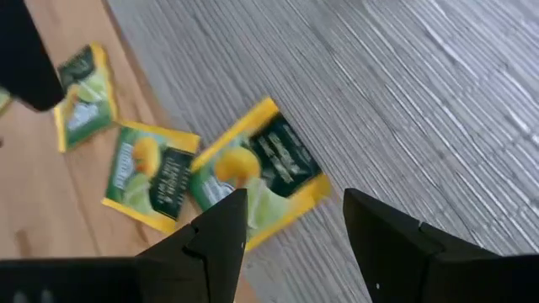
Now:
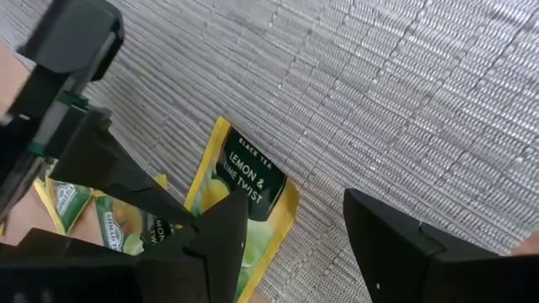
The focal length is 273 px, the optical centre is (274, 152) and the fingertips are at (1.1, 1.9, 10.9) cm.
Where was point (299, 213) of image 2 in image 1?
[321, 201]
